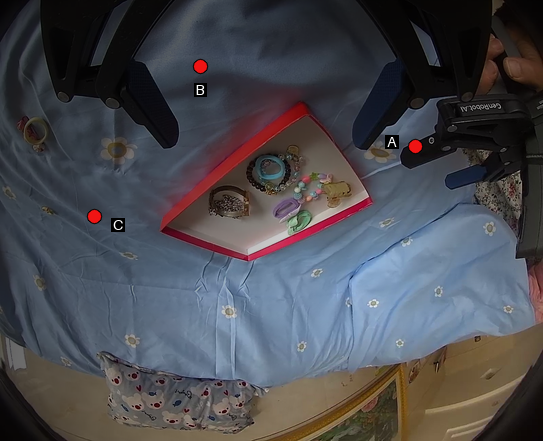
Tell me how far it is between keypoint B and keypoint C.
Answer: 0.290 meters
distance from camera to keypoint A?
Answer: 0.126 meters
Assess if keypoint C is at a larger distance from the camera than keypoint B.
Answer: Yes
